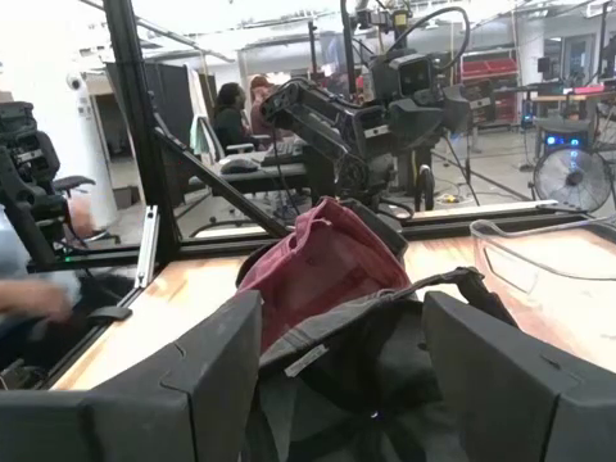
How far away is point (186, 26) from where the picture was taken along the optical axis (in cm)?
400.3

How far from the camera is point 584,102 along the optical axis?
14.086 feet

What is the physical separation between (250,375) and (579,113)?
5259 mm

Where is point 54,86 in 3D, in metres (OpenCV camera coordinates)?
(-2.341, -1.331, 3.775)

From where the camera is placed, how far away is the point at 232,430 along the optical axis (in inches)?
3.11

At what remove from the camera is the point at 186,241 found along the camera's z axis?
2.630ft

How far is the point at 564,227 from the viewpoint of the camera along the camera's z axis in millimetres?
708

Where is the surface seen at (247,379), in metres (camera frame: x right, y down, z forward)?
(-0.013, 0.032, 0.089)

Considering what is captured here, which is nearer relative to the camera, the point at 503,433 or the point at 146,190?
the point at 503,433

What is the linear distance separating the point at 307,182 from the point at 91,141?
3643mm

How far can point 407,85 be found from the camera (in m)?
0.55

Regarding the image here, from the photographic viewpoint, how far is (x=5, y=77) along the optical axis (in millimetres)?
3669

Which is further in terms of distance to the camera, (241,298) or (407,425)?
(407,425)

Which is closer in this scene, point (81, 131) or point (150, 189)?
point (150, 189)

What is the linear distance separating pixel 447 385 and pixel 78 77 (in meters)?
4.68

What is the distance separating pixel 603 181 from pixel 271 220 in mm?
3333

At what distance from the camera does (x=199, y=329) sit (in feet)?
0.27

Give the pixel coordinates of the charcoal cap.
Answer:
[366, 372]
